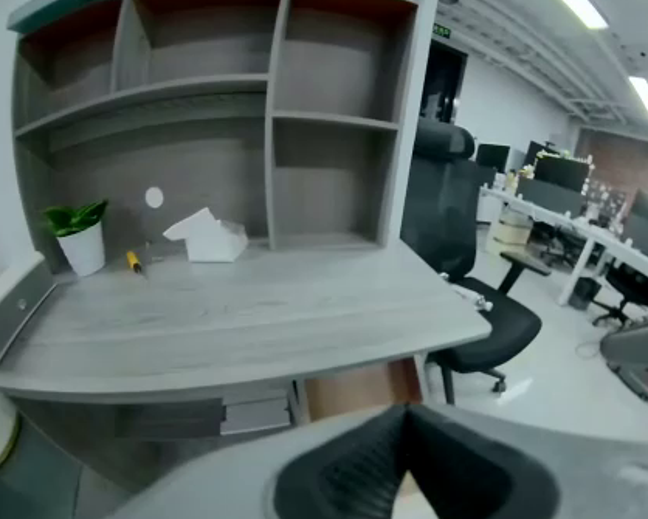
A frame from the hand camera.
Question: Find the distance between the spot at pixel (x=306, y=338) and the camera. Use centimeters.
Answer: approx. 28.4 centimeters

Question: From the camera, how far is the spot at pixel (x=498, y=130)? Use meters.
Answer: approx. 2.651 meters

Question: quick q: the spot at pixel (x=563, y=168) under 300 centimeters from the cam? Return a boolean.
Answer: true

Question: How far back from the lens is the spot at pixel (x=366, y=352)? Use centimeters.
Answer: approx. 25.7 centimeters

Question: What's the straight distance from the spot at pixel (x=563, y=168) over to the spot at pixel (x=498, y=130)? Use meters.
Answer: approx. 1.767 meters

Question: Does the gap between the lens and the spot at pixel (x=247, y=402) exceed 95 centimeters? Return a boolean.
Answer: false

